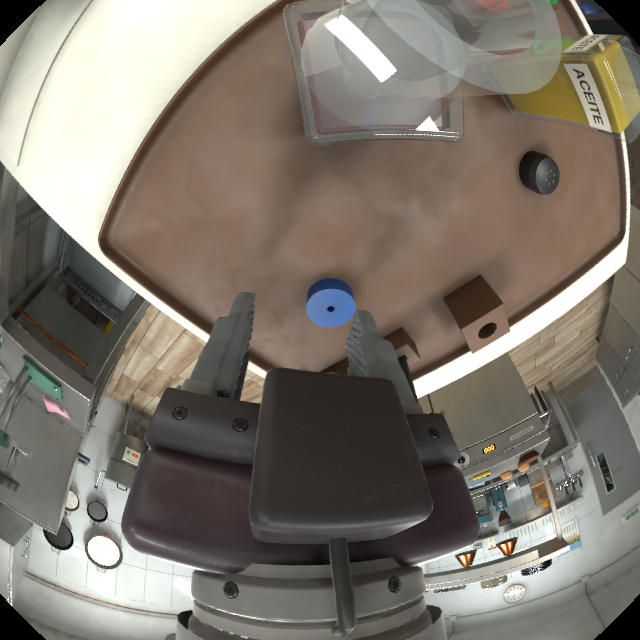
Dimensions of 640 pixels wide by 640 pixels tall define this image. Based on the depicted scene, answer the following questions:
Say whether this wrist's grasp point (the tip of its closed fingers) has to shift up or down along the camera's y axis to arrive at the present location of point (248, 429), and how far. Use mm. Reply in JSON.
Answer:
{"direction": "down", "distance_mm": 29}

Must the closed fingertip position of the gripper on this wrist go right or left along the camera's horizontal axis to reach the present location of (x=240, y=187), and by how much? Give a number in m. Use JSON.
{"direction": "left", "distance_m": 0.039}

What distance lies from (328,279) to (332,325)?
1.47 inches

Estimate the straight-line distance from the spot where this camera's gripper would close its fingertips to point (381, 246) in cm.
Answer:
7.5

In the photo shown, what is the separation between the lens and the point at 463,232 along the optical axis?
0.159 meters

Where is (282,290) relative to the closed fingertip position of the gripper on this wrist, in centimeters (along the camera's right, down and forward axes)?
(-1.8, -2.3, 3.6)

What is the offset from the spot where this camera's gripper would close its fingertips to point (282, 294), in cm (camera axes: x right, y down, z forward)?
(-1.9, -2.0, 3.9)

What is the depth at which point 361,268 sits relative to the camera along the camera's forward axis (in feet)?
0.596

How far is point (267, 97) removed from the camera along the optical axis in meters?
0.102

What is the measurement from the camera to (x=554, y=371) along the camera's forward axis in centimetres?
198.2

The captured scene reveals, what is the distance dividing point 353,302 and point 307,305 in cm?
3.4

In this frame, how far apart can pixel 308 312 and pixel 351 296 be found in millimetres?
35

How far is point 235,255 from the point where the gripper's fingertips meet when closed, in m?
0.070

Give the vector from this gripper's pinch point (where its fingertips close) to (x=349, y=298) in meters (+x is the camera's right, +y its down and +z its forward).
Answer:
(0.032, -0.016, 0.025)

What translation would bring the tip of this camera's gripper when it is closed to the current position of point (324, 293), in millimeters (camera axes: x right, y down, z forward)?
(14, -19, 21)

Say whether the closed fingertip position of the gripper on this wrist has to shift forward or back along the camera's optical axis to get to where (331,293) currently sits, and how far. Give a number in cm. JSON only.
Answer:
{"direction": "forward", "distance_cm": 2.1}

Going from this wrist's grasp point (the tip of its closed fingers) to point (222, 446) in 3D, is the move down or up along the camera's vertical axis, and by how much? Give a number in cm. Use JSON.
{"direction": "down", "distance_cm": 3.2}

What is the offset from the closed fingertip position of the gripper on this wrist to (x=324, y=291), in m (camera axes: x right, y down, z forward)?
(0.014, -0.020, 0.020)

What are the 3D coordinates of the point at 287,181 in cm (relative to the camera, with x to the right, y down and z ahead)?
(-2.0, -8.5, 13.8)

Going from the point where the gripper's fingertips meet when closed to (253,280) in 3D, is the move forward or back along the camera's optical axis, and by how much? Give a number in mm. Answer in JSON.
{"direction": "forward", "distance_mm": 29}
